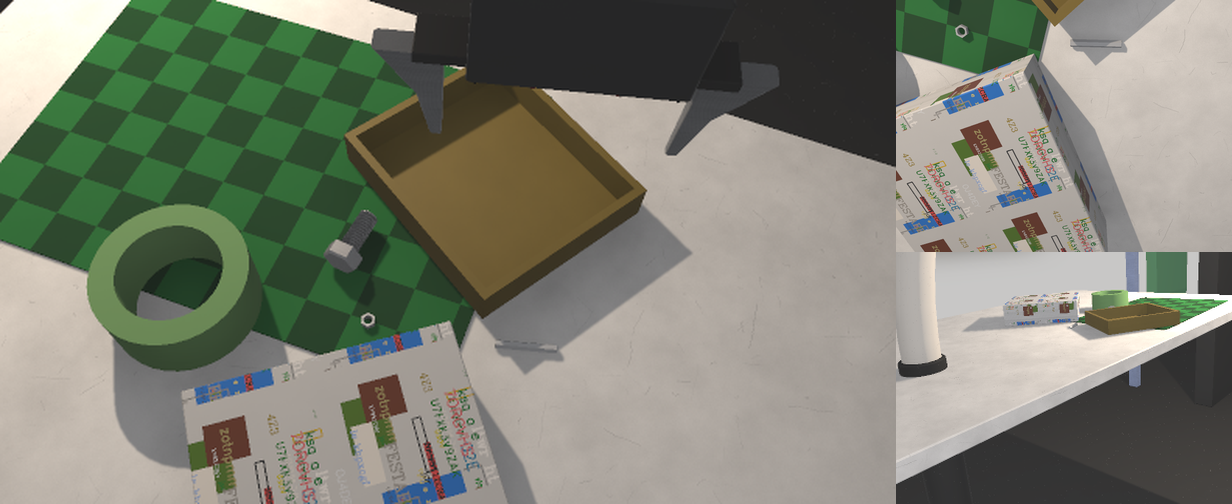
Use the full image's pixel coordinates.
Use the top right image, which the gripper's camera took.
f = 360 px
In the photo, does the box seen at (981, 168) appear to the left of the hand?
Yep
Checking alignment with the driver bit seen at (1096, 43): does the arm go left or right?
Right
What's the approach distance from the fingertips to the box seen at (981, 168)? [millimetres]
181 millimetres
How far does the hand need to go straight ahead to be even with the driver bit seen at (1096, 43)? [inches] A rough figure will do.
9 inches
